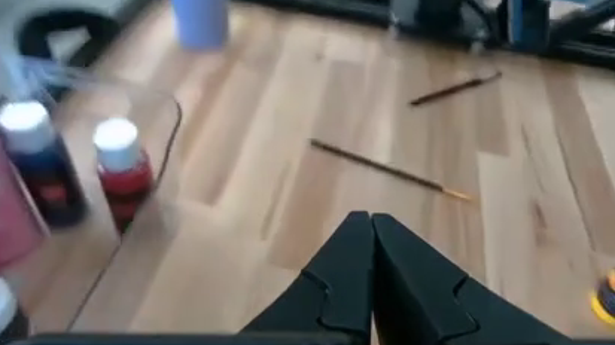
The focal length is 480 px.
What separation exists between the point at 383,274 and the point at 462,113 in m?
0.461

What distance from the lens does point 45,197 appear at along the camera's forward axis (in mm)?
341

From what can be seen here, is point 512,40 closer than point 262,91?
Yes

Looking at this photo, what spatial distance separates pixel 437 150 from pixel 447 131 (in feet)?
0.111

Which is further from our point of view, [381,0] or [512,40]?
[381,0]

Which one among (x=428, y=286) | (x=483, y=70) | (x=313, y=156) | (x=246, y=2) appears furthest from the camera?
(x=246, y=2)

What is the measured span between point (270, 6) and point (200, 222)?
356 millimetres

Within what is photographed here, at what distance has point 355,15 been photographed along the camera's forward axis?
62.0cm

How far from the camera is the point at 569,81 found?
57.7 centimetres

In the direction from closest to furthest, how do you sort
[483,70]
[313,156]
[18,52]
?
[313,156] < [18,52] < [483,70]

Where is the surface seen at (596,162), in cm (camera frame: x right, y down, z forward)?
(29.4, -1.0, 47.7)

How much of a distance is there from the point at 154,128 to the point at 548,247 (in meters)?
0.368

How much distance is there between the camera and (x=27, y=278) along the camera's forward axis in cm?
34.3

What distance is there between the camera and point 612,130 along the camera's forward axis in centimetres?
51.6

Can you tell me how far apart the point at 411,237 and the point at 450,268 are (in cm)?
1.4

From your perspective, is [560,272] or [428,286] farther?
[560,272]

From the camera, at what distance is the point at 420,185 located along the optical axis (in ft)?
1.432

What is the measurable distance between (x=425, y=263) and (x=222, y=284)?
29.3 cm

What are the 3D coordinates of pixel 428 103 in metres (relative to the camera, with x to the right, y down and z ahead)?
(0.132, -0.076, 0.520)

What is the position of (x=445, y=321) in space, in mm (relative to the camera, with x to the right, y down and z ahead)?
(18, 19, 61)

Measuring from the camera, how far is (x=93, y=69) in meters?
0.510

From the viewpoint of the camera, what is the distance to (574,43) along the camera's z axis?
600 mm

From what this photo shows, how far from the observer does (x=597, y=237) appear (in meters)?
0.411
